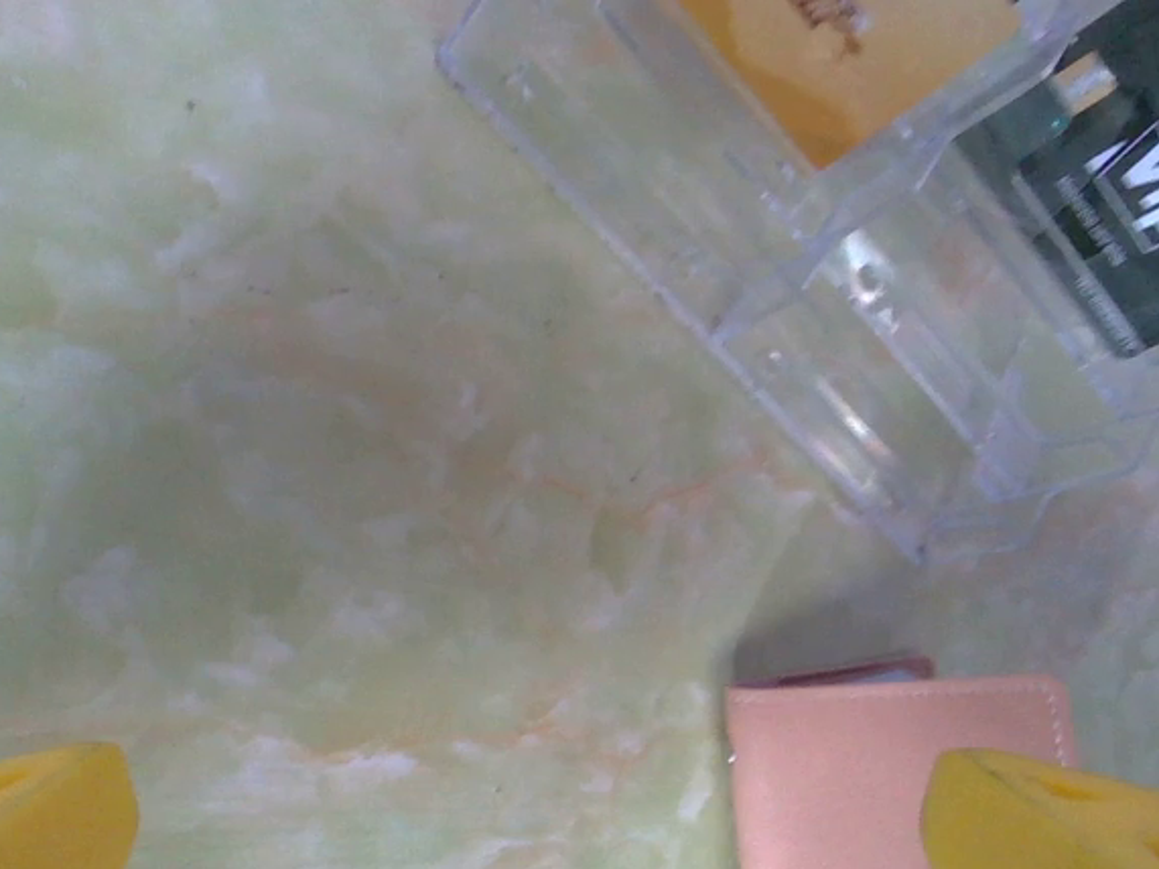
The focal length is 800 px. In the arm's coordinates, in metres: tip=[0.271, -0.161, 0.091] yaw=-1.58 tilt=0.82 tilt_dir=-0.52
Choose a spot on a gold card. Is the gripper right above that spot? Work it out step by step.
Gold card: at (863, 61)
Where the gripper would land: (351, 689)
Offset right in the image ~ 0.104 m
Offset up in the image ~ 0.148 m
Image right, in the arm's axes = (cos(yaw), sin(yaw)) = (cos(-1.58), sin(-1.58)) = (-0.009, -1.000)
Image up, in the arm's axes = (-sin(yaw), cos(yaw)) = (1.000, -0.009)
Move = offset right * image right + offset up * image up = 0.104 * (-0.009, -1.000) + 0.148 * (1.000, -0.009) = (0.147, -0.105) m
New position = tip + move = (0.271, -0.161) + (0.147, -0.105) = (0.418, -0.266) m
Distance to move = sqrt(0.147**2 + (-0.105)**2) = 0.181 m
Lined up (within 0.02 m)? 0.181 >= 0.02, so no
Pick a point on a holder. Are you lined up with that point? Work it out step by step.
Holder: at (873, 815)
Where the gripper would land: (351, 689)
Offset right in the image ~ 0.116 m
Offset up in the image ~ -0.029 m
Image right, in the arm's axes = (cos(yaw), sin(yaw)) = (cos(-1.58), sin(-1.58)) = (-0.009, -1.000)
Image up, in the arm's axes = (-sin(yaw), cos(yaw)) = (1.000, -0.009)
Move = offset right * image right + offset up * image up = 0.116 * (-0.009, -1.000) + (-0.029) * (1.000, -0.009) = (-0.030, -0.116) m
New position = tip + move = (0.271, -0.161) + (-0.030, -0.116) = (0.241, -0.277) m
Distance to move = sqrt((-0.030)**2 + (-0.116)**2) = 0.120 m
Lined up (within 0.02 m)? 0.120 >= 0.02, so no
